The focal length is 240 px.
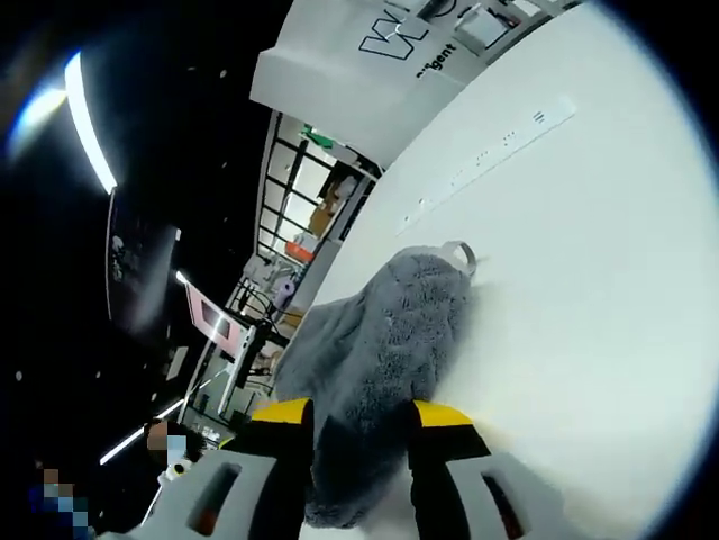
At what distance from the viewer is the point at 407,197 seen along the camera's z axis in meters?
0.410

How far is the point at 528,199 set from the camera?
0.418 feet

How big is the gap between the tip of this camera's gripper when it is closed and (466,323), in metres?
0.065

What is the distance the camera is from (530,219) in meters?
0.120

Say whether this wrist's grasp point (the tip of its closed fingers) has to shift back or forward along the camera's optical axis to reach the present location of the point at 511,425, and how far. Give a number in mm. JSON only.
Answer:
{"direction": "back", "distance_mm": 53}

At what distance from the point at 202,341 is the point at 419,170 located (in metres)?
6.411

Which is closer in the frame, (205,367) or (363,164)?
(363,164)

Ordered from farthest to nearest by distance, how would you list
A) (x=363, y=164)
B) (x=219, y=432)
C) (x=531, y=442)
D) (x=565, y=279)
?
(x=219, y=432) > (x=363, y=164) > (x=565, y=279) > (x=531, y=442)

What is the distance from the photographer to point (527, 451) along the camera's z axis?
6.0 cm

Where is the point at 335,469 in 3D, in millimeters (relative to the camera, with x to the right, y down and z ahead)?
(-16, 108, 111)

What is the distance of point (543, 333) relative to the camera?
85 millimetres

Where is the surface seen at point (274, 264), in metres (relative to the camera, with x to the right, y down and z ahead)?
(-1.670, -0.460, 4.322)

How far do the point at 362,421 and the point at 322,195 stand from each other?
3948mm

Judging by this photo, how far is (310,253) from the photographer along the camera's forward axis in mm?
2327

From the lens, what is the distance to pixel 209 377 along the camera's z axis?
4.933m

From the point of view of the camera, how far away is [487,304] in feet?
0.425

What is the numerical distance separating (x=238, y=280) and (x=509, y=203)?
19.900ft

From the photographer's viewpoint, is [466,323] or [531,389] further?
[466,323]

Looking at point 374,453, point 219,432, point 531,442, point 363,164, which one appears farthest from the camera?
point 219,432

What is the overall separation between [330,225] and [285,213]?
3102mm

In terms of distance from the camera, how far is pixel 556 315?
0.081 m

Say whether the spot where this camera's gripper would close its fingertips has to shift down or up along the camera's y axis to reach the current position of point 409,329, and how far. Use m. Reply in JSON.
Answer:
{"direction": "up", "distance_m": 0.034}

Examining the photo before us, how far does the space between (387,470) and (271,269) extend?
181.11 inches

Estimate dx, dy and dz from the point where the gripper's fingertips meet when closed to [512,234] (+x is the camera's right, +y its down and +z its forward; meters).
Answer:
(0.090, -0.092, 0.004)

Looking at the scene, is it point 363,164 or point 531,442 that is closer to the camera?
point 531,442

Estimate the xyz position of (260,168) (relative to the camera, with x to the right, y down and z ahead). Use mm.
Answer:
(-1849, -2197, 3623)

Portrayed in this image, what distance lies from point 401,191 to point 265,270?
4.371 meters
